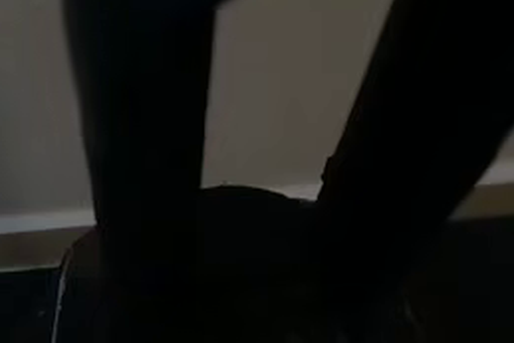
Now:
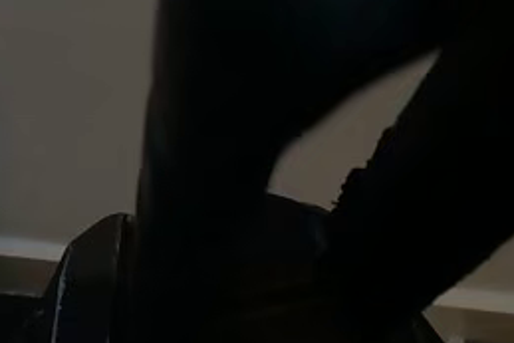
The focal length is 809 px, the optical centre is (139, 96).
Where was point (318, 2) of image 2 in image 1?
on the gripper
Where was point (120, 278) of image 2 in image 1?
on the gripper
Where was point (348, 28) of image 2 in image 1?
on the gripper
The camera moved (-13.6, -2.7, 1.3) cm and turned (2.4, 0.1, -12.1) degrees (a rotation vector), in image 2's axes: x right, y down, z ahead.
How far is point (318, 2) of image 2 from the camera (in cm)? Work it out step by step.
Match in image 1: it moves with the camera, so can't triangulate
Depth by eye ≈ 4.5 cm
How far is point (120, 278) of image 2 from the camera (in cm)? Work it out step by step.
Match in image 1: it moves with the camera, so can't triangulate
Depth by eye ≈ 8.1 cm
